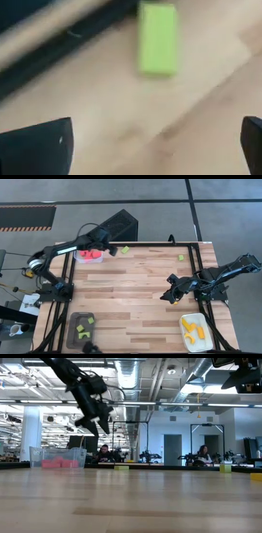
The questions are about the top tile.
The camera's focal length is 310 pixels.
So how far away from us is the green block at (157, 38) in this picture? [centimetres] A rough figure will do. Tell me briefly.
The green block at (157, 38) lies at roughly 26 cm from the camera.
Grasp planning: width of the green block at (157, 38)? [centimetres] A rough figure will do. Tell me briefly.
For the green block at (157, 38), the width is 3 cm.
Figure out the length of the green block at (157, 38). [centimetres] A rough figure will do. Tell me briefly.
The real-world length of the green block at (157, 38) comes to approximately 7 cm.
